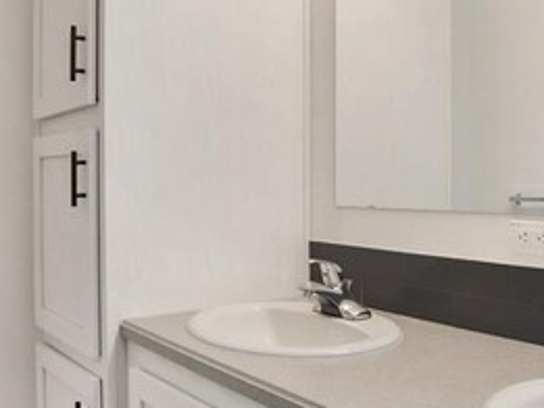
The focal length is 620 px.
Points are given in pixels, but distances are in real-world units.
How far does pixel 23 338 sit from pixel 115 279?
0.61m

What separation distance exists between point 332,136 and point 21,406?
4.03 feet

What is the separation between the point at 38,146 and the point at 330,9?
3.02ft

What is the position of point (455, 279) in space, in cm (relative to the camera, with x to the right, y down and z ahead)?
(41, 17, 140)

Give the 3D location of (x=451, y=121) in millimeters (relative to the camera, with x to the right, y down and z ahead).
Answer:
(427, -197, 1483)

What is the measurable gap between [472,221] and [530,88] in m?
0.31

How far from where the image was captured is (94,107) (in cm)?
149

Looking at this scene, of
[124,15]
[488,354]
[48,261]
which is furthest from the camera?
[48,261]

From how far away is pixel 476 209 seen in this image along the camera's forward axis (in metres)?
1.38

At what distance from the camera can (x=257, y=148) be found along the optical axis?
1.69 meters

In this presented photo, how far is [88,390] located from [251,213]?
0.60 m

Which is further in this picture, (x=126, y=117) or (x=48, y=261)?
(x=48, y=261)

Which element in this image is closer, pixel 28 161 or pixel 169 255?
pixel 169 255

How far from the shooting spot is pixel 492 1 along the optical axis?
4.48 feet

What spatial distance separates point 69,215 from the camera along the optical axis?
1597 mm

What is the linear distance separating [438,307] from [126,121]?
85 centimetres

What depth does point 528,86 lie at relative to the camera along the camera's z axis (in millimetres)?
1300

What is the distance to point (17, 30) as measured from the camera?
1.86 m

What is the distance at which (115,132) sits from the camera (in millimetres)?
1450

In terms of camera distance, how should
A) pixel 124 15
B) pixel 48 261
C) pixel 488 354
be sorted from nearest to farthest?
pixel 488 354, pixel 124 15, pixel 48 261

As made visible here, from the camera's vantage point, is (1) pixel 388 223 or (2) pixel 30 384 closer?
(1) pixel 388 223

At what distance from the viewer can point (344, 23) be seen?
1.70m

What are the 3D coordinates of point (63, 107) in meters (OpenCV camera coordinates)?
(-0.54, -0.25, 1.61)
